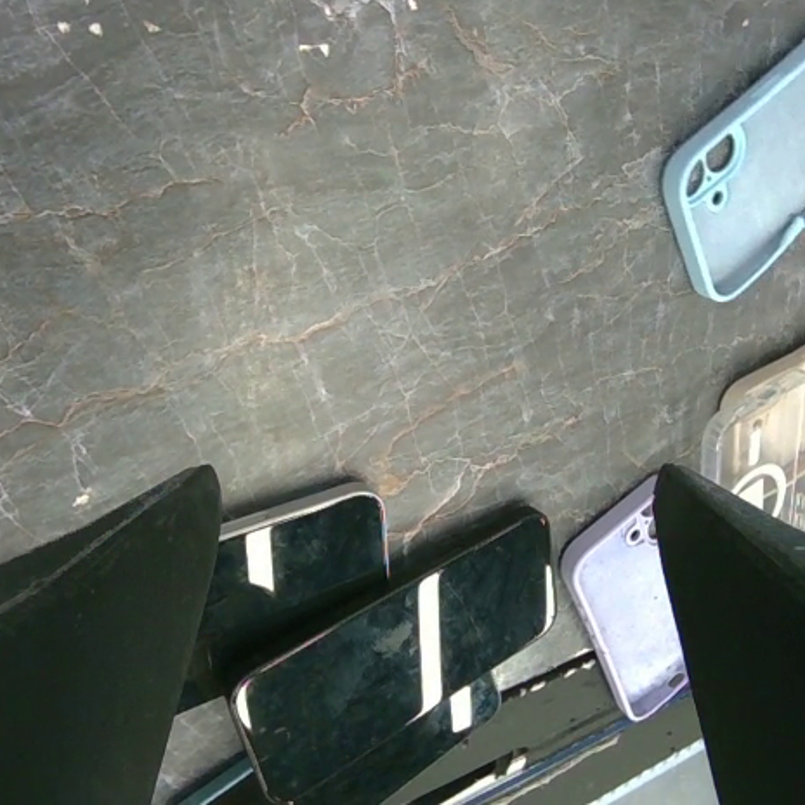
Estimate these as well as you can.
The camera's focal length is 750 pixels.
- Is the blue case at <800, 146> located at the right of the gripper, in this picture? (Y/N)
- Y
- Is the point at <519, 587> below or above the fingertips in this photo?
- below
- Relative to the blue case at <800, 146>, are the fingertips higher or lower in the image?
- lower
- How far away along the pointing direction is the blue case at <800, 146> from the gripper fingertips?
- 0.215 m
